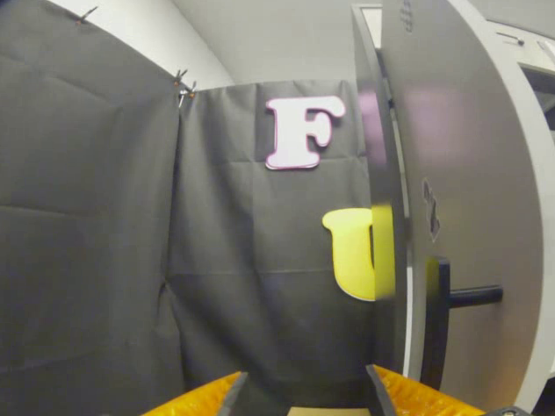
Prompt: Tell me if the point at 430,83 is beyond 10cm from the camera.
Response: yep

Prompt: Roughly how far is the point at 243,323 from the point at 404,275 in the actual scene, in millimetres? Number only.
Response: 677

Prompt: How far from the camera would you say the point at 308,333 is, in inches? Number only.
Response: 31.2

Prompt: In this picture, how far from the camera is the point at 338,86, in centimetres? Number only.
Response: 107.3

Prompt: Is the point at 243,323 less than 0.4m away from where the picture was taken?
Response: nope

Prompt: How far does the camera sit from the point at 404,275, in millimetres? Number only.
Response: 291

